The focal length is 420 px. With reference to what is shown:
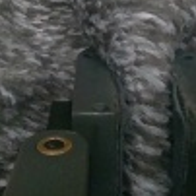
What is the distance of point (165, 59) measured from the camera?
0.093 m

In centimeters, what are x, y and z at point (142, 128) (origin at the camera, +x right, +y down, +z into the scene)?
(0.9, 0.6, 8.9)

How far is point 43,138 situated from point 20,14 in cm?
4.1

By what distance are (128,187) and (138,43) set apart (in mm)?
31

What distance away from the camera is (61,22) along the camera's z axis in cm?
10.4

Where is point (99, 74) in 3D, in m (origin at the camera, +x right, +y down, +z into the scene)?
(0.000, -0.005, 0.092)

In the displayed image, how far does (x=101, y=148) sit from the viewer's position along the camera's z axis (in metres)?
0.081

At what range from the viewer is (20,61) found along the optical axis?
10.0 centimetres

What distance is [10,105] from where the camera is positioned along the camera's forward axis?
0.098 meters

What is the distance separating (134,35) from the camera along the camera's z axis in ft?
0.304

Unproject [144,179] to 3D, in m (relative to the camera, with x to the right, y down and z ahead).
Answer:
(0.010, 0.017, 0.088)

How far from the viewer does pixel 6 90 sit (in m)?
0.098

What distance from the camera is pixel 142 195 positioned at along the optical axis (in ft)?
0.288

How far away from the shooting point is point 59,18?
4.11 inches

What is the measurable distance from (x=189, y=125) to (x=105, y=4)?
1.36 inches
